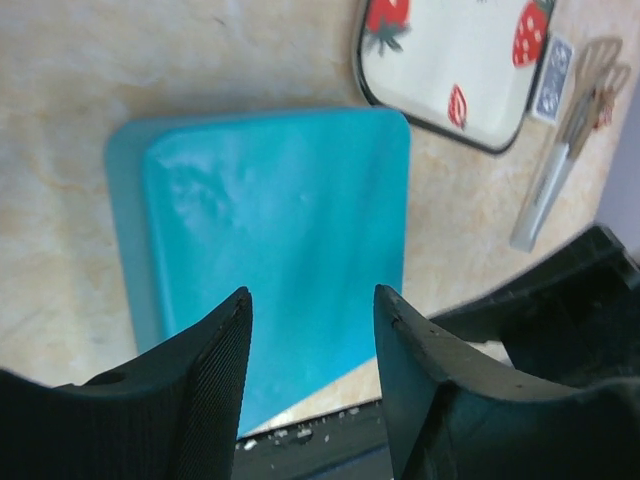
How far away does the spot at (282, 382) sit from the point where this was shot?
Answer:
27.2 cm.
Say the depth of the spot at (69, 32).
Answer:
20.9 cm.
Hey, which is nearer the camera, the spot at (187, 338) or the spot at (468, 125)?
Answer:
The spot at (187, 338).
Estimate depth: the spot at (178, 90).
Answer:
25.0 cm.
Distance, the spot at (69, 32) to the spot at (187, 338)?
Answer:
19.2 cm.
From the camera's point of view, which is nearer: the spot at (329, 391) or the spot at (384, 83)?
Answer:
The spot at (384, 83).
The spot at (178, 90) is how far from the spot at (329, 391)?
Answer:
29.8 cm.
